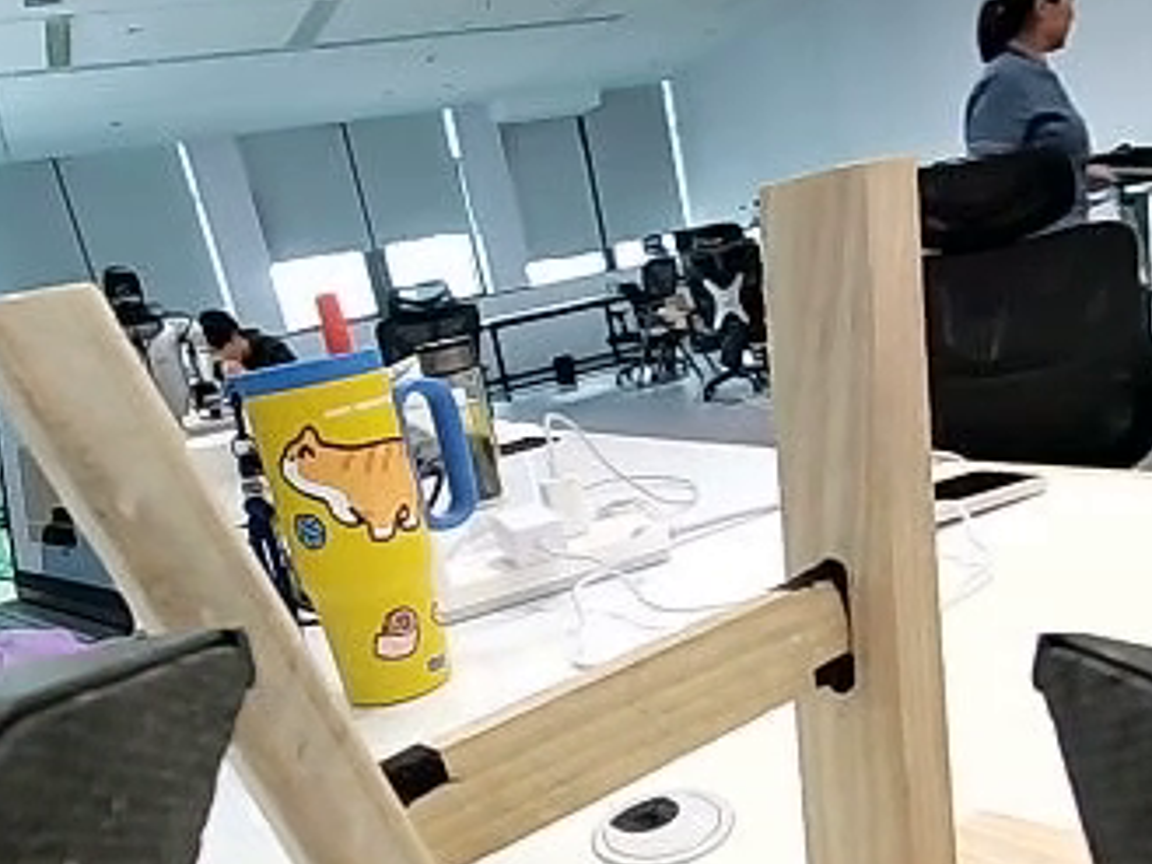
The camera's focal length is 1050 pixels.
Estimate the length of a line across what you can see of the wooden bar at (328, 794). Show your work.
True size: about 1.9 cm
Edges: (274, 827), (376, 766)
Apparent size = sqrt((376 - 274)^2 + (827 - 766)^2) = 119 px
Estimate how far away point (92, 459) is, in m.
0.15
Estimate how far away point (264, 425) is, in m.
0.59
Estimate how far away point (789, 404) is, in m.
0.25
